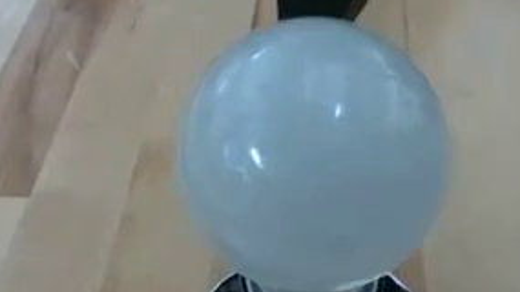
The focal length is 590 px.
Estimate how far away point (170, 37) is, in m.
0.35
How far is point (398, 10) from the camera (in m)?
0.36
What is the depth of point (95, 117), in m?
0.31
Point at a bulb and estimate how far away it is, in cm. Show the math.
Position in the image: (312, 172)
Edge pixels: (314, 19), (314, 291)
Apparent span = 291 − 19 = 272 px
Actual span ≈ 6.0 cm
Depth = focal length × actual span ÷ apparent span = 590 × 6.0 ÷ 272 = 13.0 cm
